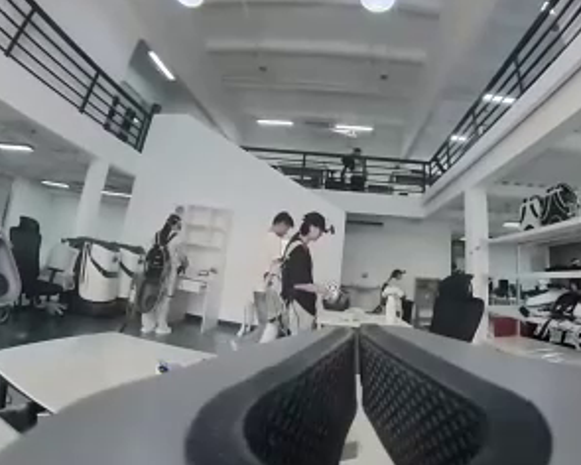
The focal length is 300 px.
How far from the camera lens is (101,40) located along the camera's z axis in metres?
4.016

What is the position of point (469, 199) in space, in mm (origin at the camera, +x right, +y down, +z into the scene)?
(2381, -367, 3503)

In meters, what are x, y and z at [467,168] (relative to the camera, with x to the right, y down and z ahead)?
(2.375, -0.802, 3.470)

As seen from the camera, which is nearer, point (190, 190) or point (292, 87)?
point (190, 190)

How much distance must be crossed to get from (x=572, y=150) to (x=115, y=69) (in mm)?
6793

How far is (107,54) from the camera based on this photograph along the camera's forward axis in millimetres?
4246

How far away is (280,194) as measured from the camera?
4989 millimetres

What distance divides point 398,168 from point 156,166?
194.86 inches

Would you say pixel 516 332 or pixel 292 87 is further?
pixel 292 87

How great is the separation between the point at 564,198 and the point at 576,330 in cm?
112.9

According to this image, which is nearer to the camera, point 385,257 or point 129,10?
point 129,10

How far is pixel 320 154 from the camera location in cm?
632.5

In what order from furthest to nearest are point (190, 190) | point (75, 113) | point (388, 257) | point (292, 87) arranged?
1. point (292, 87)
2. point (388, 257)
3. point (190, 190)
4. point (75, 113)

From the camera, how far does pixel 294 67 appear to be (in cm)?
657.2

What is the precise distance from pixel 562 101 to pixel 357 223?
4.921 metres

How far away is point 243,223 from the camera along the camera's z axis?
4991mm

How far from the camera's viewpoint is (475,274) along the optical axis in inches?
132.94

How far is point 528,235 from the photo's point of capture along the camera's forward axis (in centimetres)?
230.0

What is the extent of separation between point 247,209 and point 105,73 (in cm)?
333.6

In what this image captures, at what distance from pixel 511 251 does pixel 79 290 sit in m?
7.186

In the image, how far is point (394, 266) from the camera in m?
6.142

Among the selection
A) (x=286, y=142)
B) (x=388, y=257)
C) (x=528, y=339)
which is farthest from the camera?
(x=286, y=142)

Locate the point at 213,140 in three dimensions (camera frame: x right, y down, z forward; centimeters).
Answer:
(-144.0, -162.9, 526.6)
